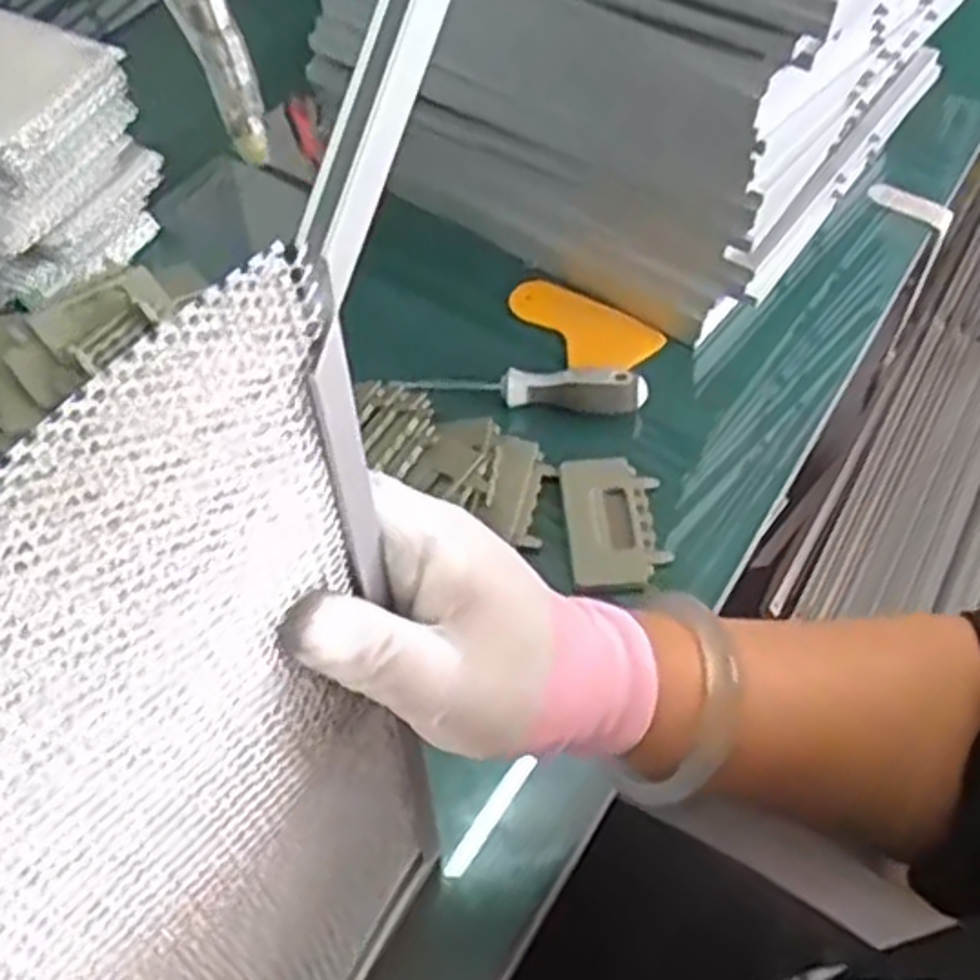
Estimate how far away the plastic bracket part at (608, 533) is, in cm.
59.9
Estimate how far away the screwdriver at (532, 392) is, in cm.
64.3
